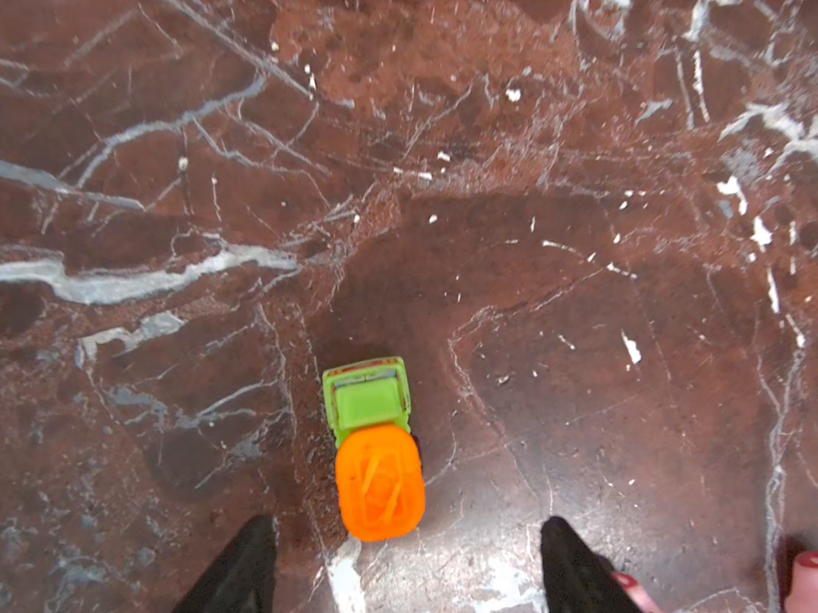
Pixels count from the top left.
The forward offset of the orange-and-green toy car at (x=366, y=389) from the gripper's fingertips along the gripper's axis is 5 centimeters.
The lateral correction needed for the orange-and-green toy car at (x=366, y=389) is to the left.
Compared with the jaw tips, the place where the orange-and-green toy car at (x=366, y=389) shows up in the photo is higher.
